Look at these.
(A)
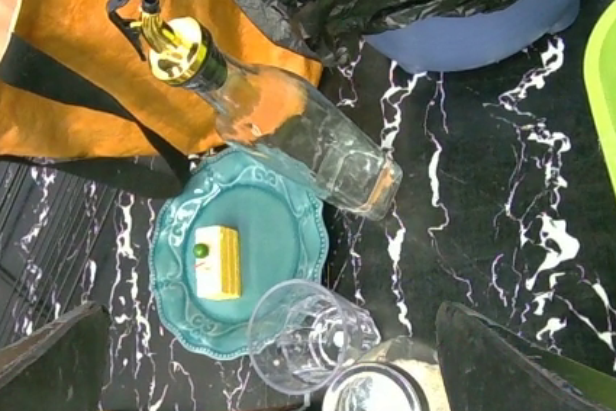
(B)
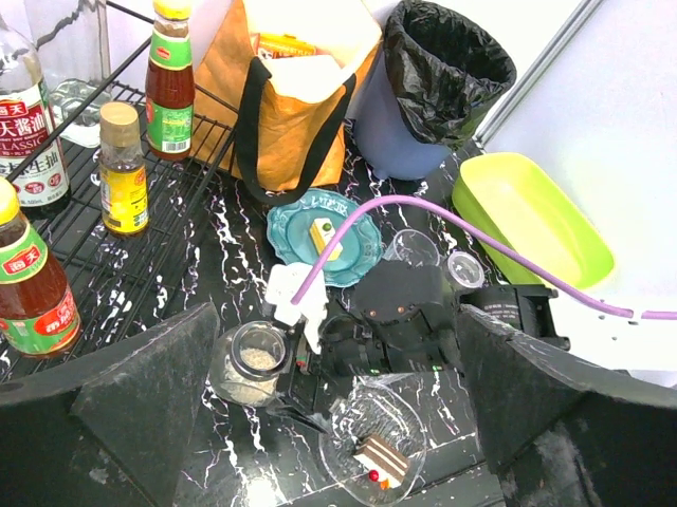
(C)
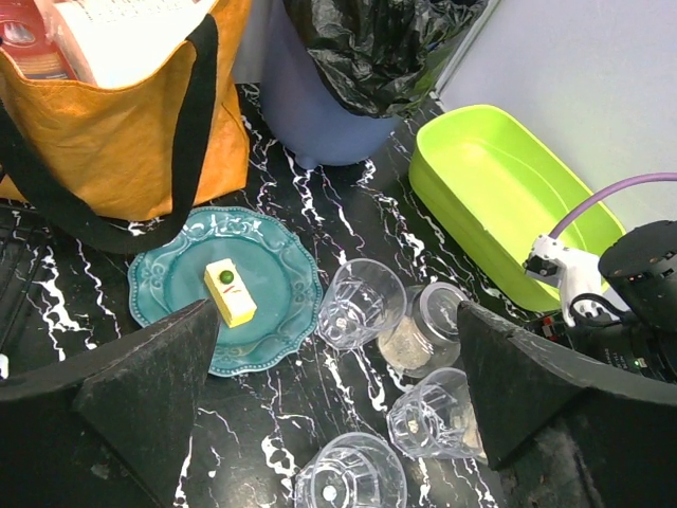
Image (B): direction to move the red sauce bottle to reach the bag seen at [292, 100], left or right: right
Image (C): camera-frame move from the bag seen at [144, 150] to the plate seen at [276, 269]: 105 millimetres right, 113 millimetres down and 119 millimetres forward
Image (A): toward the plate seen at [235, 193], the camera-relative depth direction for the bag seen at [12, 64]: farther
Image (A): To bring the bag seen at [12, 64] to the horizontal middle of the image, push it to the right.
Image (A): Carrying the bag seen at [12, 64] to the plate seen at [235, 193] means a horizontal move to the right in the frame.
